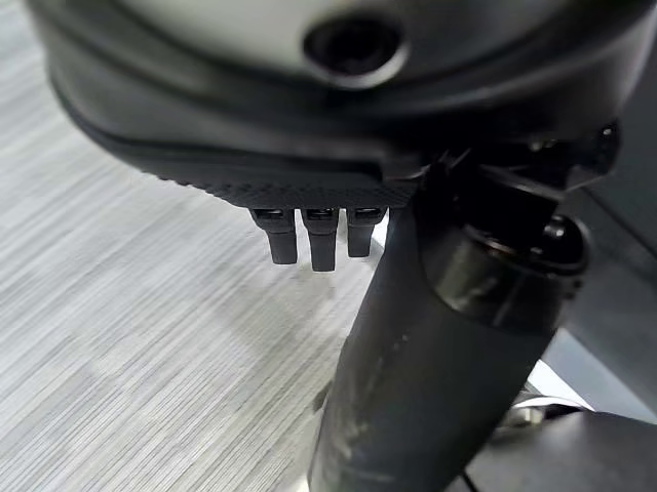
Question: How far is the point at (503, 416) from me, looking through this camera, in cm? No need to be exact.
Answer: 8 cm.

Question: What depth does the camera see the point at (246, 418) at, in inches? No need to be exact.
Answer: It's 20 in away.

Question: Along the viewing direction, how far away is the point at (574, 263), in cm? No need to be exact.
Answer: Its depth is about 6 cm.

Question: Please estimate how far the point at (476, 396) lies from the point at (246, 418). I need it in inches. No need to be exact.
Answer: About 21 in.

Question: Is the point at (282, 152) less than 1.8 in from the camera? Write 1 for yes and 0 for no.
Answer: 0

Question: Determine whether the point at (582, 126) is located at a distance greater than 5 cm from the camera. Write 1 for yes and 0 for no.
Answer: 1

